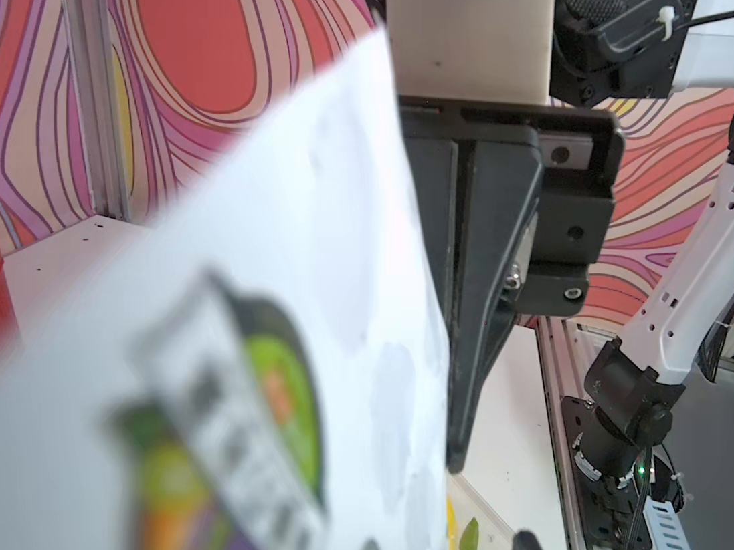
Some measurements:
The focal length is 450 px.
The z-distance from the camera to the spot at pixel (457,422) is 11.0 cm.
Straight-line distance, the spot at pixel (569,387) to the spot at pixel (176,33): 72.8 cm.
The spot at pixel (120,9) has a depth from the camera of 73.9 cm.
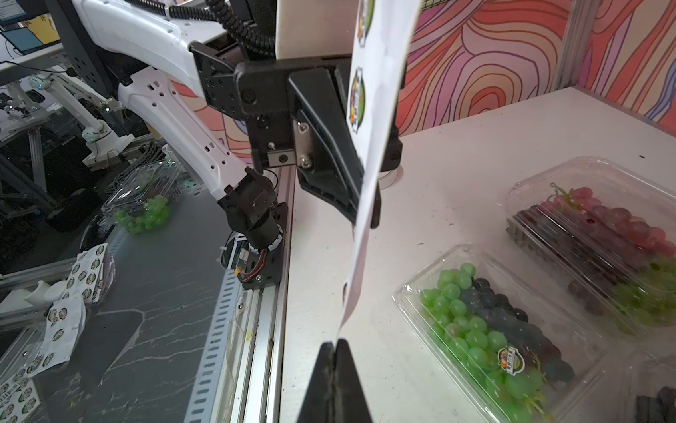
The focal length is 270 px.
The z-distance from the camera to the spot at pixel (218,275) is 52.2 cm.
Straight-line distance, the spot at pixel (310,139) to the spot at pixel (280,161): 4.3 cm.
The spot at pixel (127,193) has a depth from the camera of 66.9 cm.
